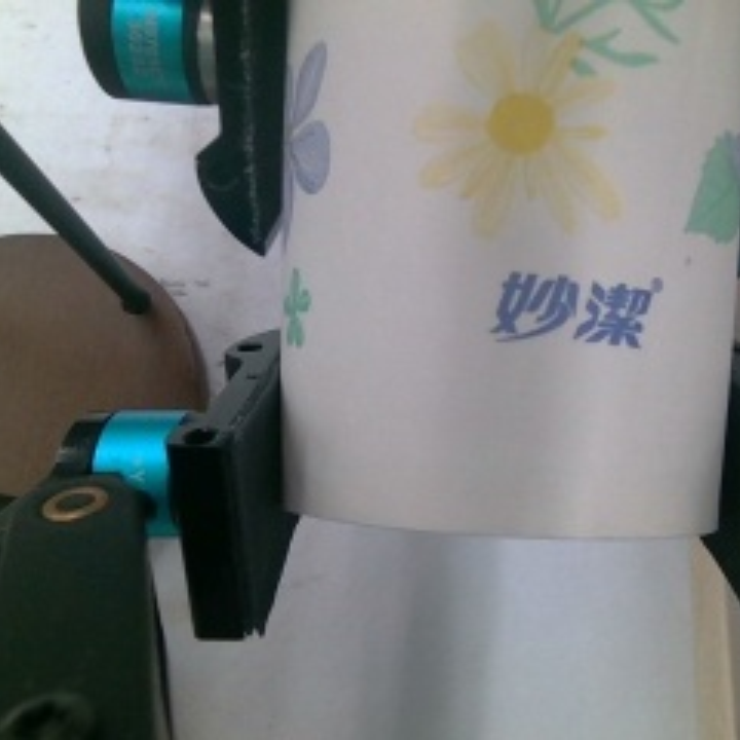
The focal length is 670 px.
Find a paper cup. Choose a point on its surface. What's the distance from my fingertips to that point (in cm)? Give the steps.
Where the fingertips would meet: at (485, 413), depth ≈ 11.4 cm
Paper cup: at (516, 140), depth ≈ 5.4 cm
Forward = object depth - fingertip depth = 5.4 - 11.4 = -6.0 cm
Right of the fingertips ≈ -0.2 cm
Down from the fingertips ≈ -2.6 cm
Total distance = sqrt(forward^2 + right^2 + down^2) = sqrt((-6.0)^2 + (-0.2)^2 + (-2.6)^2) = 6.5 cm
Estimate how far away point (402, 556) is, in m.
0.194
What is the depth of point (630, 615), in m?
0.192
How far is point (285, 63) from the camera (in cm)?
8.0
